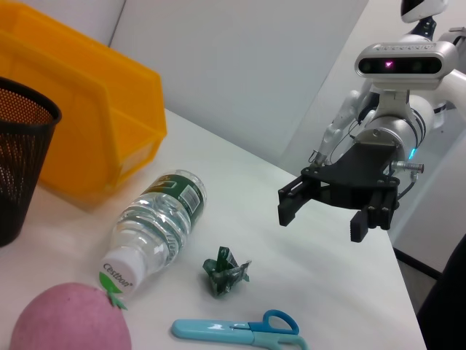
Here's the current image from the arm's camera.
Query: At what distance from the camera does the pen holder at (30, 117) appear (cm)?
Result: 34.9 cm.
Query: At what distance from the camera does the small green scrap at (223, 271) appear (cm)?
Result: 39.8 cm.
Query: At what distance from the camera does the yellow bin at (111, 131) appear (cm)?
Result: 39.4 cm.
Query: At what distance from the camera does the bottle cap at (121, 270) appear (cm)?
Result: 30.9 cm.
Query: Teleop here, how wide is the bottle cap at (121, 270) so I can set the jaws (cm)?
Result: Looks like 3.2 cm.
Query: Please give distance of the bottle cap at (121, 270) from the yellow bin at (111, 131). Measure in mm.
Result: Just about 138 mm.
